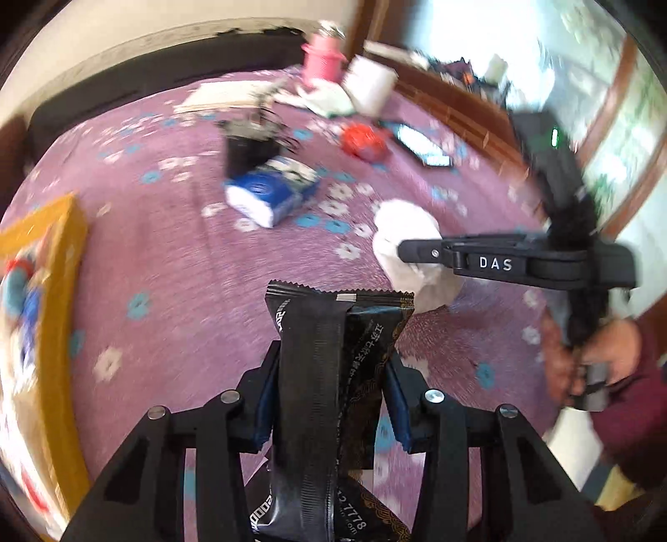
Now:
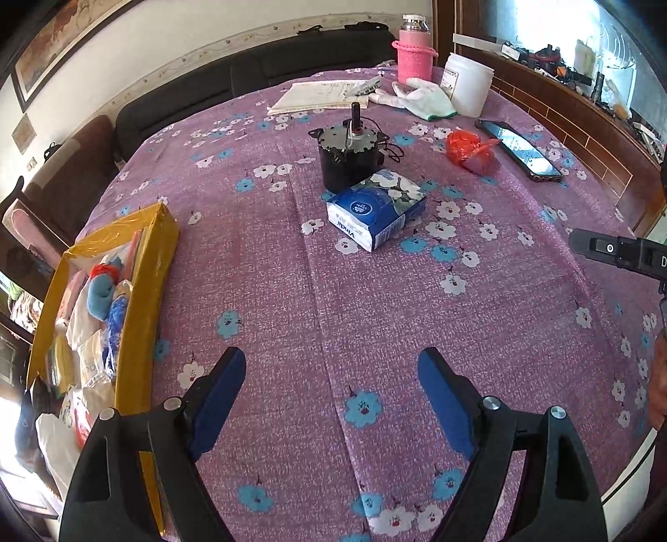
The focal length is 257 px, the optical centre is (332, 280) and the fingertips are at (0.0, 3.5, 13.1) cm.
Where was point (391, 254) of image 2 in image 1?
[287, 229]
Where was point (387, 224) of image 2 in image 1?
[283, 200]
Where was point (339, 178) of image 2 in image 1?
[239, 165]
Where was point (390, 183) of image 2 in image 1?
[286, 167]
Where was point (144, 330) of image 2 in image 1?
[59, 322]
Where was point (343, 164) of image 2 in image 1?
[244, 150]
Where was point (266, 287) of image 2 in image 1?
[172, 267]
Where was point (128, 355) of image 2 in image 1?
[45, 348]
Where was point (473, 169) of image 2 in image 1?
[366, 157]
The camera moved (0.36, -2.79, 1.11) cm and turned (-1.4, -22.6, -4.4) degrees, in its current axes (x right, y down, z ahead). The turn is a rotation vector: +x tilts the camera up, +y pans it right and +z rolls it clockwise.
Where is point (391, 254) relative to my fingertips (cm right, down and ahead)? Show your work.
Same point in image 1: (287, 229)
Lens distortion: small
Without the rotation = (287, 229) rotated by (1.4, 22.6, 4.4) degrees = (394, 222)
Shift in y = 222 - 254 = -32 px
Pixels from centre = 222 - 280 = -58 px
Depth = (focal length · move down - pixels from centre · move ahead) / shift = (257 · (-2.79) - (-58) · 1.11) / (-32) = (-717.03 - (-64.38)) / (-32) = -652.65 / (-32) = 20.4 cm
Right of the camera = (x - centre x) · depth / focal length = (391 - 332) · 20.4 / 257 = 4.7 cm
Down from the camera = (y - centre y) · depth / focal length = (254 - 280) · 20.4 / 257 = -2.1 cm
Offset = (right, down, depth) - fingertips = (4.7, -2.1, 20.4) - (0.0, 3.5, 13.1) = (4.7, -5.6, 7.3) cm
Would the fingertips close on that exact spot? no
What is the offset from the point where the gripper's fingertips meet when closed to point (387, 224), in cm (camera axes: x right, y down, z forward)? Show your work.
Same point in image 1: (283, 200)
Lens distortion: small
Without the rotation = (283, 200) rotated by (1.4, 22.6, 4.4) degrees = (392, 193)
Shift in y = 193 - 224 = -31 px
Pixels from centre = 193 - 280 = -87 px
Depth = (focal length · move down - pixels from centre · move ahead) / shift = (257 · (-2.79) - (-87) · 1.11) / (-31) = (-717.03 - (-96.57)) / (-31) = -620.46 / (-31) = 20.0 cm
Right of the camera ≈ 4.4 cm
Down from the camera ≈ -4.5 cm
Offset = (right, down, depth) - fingertips = (4.4, -4.5, 20.0) - (0.0, 3.5, 13.1) = (4.4, -8.0, 6.9) cm
Would the fingertips close on that exact spot? no
